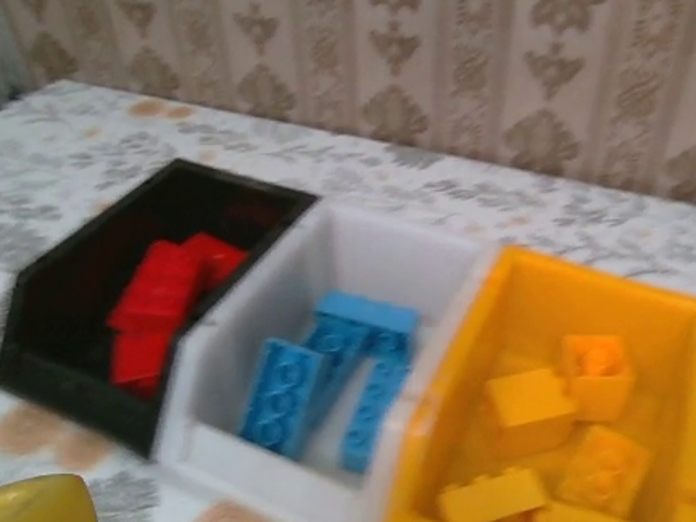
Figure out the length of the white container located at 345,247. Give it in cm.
About 18.0cm
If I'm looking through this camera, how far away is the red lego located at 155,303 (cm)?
About 37.3cm
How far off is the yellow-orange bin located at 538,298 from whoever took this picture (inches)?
About 14.3in
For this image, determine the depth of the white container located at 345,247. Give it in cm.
About 40.7cm
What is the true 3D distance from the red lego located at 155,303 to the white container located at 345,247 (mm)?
About 121mm
